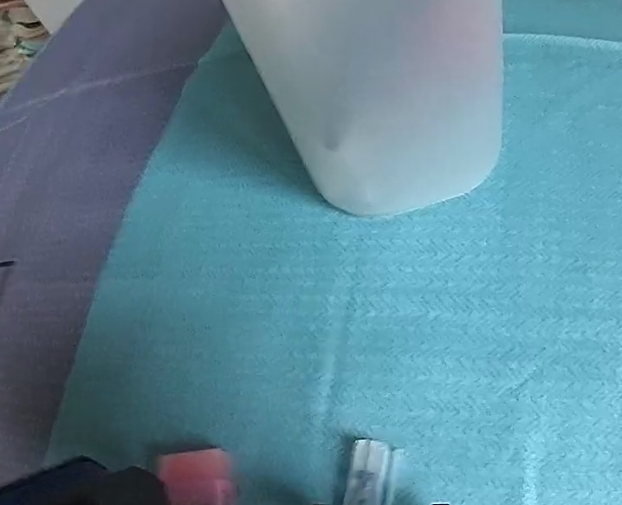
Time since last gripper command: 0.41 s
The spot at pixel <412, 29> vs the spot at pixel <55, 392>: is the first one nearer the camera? yes
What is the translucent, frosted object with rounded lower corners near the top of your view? It looks like a frosted plastic cup or similar container.
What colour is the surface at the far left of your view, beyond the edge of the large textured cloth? It is a muted purple.
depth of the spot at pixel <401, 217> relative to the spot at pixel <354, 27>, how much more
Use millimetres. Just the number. 57
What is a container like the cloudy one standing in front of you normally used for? It is normally used for holding liquids or other contents.
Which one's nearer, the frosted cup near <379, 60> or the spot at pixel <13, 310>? frosted cup near <379, 60>
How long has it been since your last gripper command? 0.41 s
